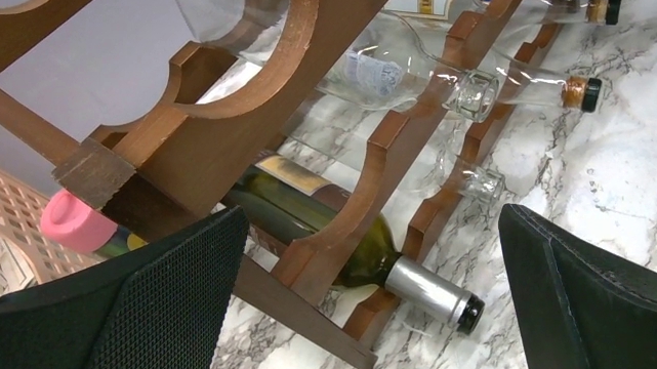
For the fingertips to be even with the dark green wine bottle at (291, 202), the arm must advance 11 centimetres.
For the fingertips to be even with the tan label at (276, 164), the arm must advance 15 centimetres.
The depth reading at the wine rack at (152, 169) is 13 centimetres.
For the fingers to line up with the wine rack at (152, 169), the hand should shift 7 centimetres left.
